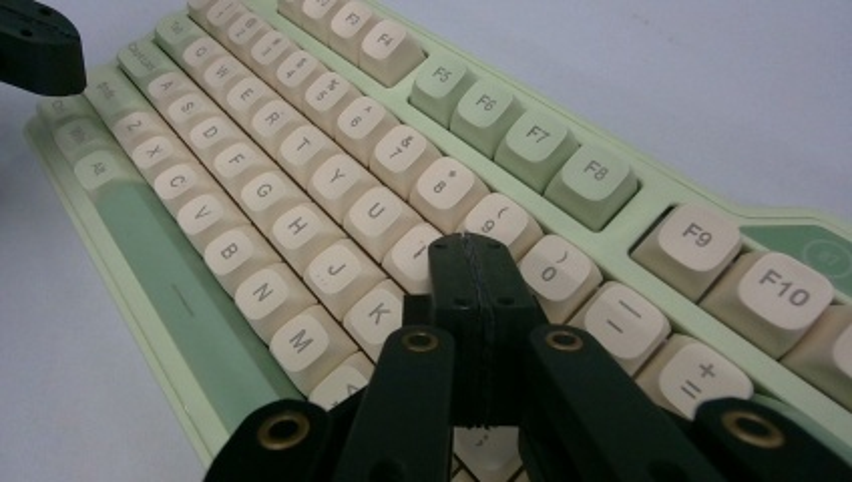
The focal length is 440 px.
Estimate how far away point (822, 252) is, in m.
0.101
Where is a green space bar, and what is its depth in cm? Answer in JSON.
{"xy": [238, 374], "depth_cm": 11.1}
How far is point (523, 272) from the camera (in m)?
0.107
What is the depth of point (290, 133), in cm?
14.7
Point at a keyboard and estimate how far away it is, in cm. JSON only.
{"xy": [292, 139], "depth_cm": 14.4}
